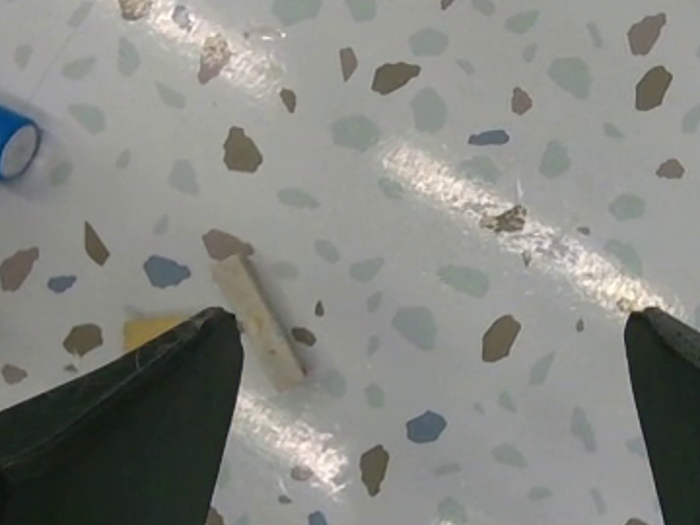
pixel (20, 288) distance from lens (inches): 12.7
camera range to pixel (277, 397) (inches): 12.3
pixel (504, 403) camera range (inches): 11.9
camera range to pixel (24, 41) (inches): 12.8
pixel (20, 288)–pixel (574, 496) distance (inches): 9.3
